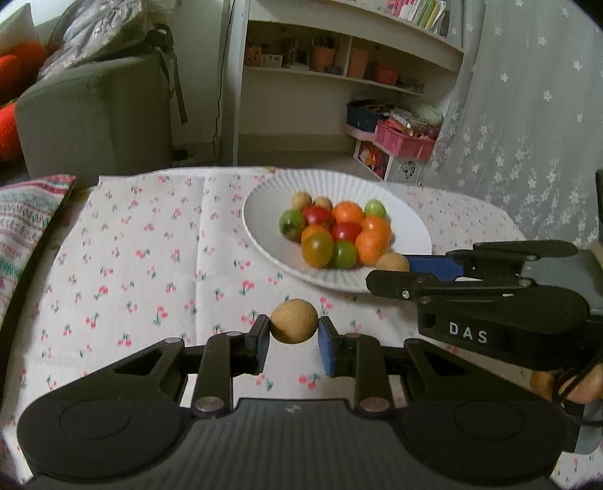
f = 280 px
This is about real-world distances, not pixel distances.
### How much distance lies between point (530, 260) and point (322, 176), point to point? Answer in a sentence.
The Euclidean distance from point (530, 260) to point (322, 176) measures 28.6 centimetres.

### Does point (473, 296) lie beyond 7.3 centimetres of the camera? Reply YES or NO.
YES

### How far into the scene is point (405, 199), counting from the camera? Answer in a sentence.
Point (405, 199) is at a depth of 44.0 centimetres.

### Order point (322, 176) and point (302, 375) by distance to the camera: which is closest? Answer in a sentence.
Between point (302, 375) and point (322, 176), the nearer to the camera turns out to be point (302, 375).

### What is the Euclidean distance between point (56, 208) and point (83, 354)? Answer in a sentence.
Point (56, 208) and point (83, 354) sit about 22.4 centimetres from each other.

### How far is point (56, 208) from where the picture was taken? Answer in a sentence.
The camera depth at point (56, 208) is 27.4 centimetres.

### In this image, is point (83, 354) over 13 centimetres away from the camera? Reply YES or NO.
YES

